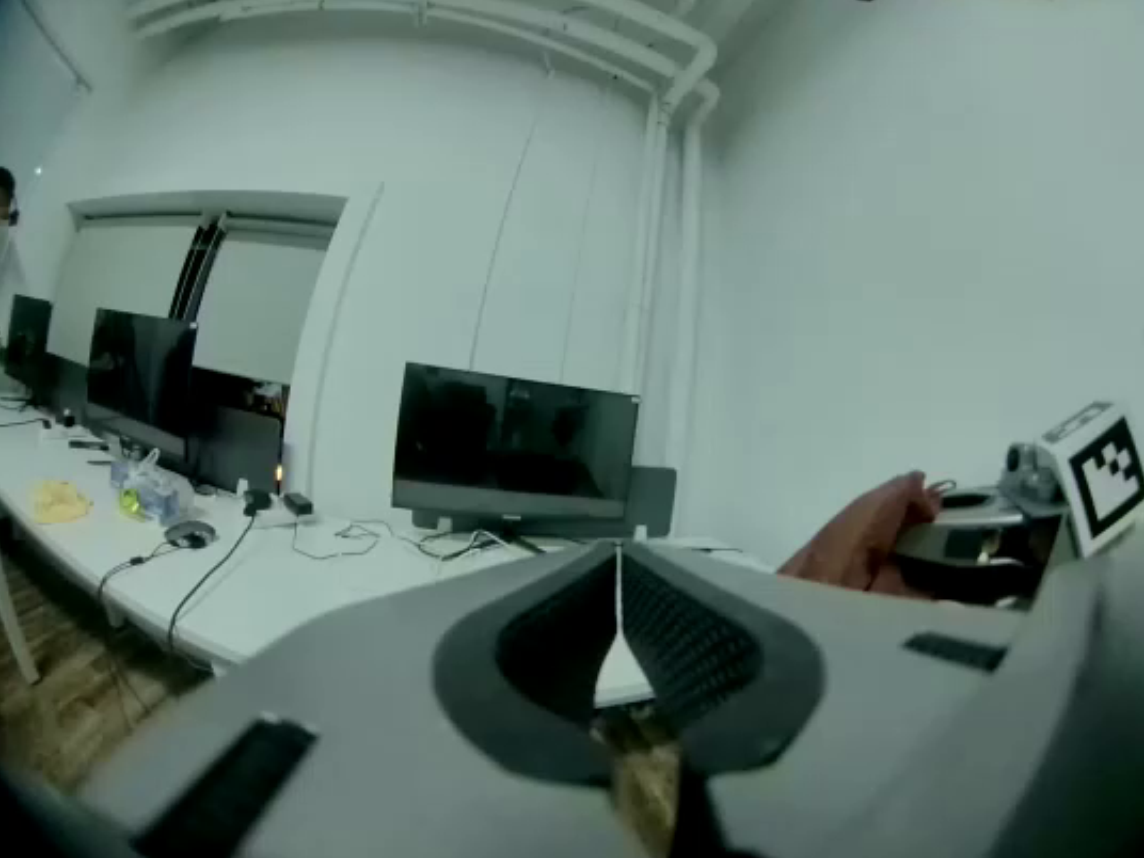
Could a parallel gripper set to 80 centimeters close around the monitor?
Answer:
Yes.
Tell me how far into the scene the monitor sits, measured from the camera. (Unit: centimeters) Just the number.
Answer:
77.7
